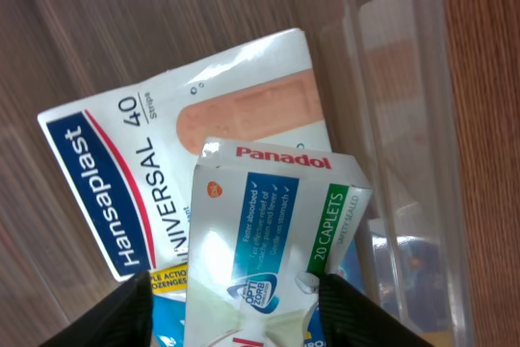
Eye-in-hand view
To grab the white Panadol box located at (x=279, y=197), do I steer left or right? Return JSON.
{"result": "right"}
Range to the white Panadol box located at (x=279, y=197)? Measure in millimetres. Return JSON.
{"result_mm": 88}
